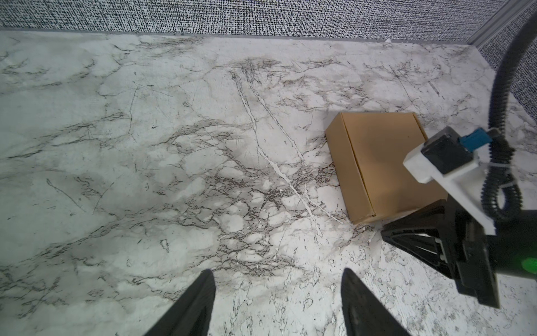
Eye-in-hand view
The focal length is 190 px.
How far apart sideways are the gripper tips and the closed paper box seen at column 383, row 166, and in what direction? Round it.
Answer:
15 cm to the right
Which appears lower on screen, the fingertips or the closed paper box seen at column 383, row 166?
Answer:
The fingertips
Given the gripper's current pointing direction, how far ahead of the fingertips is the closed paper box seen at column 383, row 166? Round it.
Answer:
Approximately 17 cm
